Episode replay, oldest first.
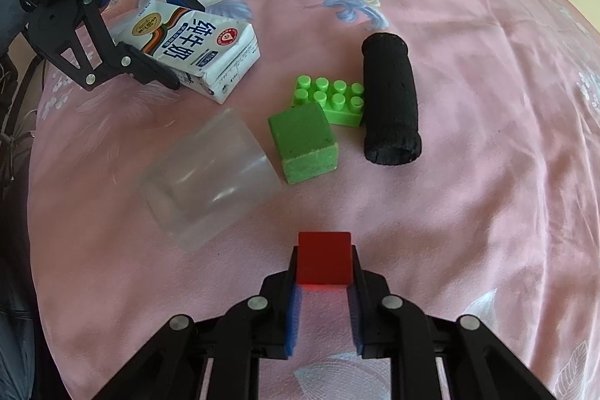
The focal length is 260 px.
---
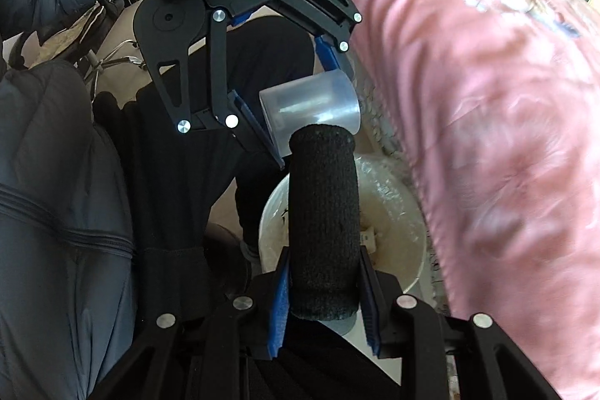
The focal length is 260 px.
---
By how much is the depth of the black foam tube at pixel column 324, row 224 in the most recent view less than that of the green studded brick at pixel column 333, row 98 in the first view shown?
4.2 centimeters.
